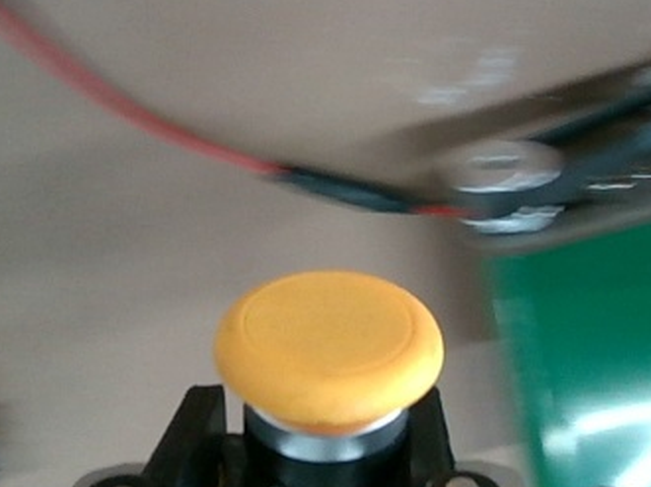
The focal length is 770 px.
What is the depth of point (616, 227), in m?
0.242
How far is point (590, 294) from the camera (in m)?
0.255
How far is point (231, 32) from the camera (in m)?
0.269
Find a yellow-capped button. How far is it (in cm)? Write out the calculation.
Position in the image: (326, 351)
Opposite edges: (216, 353), (442, 353)
Span in the image = 442 - 216 = 226 px
Physical span: about 3.8 cm
Depth = focal length * physical span / span in the image = 770 * 3.8 / 226 = 12.9 cm
